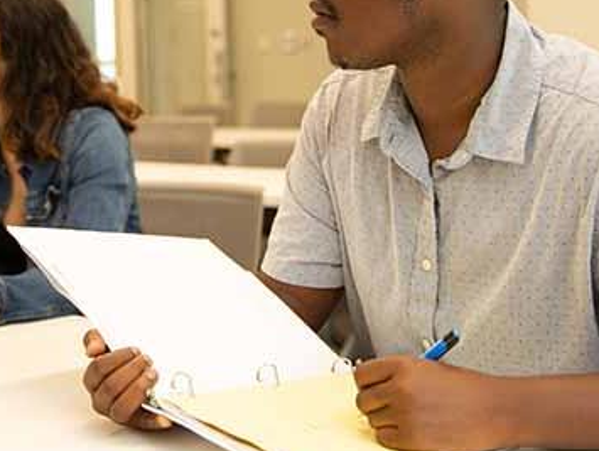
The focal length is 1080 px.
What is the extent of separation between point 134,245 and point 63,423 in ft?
0.76

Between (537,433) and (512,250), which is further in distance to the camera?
(512,250)

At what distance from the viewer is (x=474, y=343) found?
1.25 meters

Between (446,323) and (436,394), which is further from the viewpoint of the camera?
(446,323)

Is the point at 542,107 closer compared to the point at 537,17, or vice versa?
the point at 542,107

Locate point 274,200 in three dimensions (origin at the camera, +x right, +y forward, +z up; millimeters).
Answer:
(-66, 2807, 66)

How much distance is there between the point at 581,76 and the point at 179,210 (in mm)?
1181

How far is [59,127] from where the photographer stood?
2.06 metres

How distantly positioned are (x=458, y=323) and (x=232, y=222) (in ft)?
3.02

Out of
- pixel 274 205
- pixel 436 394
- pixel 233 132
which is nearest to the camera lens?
pixel 436 394

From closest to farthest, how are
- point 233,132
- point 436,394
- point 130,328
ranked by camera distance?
point 436,394 < point 130,328 < point 233,132

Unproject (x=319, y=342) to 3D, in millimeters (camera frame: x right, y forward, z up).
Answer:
(24, 1269, -136)

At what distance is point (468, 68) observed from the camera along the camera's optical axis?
4.12 ft

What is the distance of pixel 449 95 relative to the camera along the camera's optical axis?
1.28 metres

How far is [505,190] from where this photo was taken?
121 centimetres

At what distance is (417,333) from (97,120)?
988mm

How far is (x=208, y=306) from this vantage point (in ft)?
4.05

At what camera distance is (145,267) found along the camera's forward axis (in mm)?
1242

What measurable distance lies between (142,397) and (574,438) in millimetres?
412

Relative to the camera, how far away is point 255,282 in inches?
52.4

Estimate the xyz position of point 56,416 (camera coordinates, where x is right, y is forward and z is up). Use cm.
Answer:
(-26, 117, -20)

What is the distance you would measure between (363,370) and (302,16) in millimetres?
6822

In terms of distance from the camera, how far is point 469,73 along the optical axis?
1.26 meters
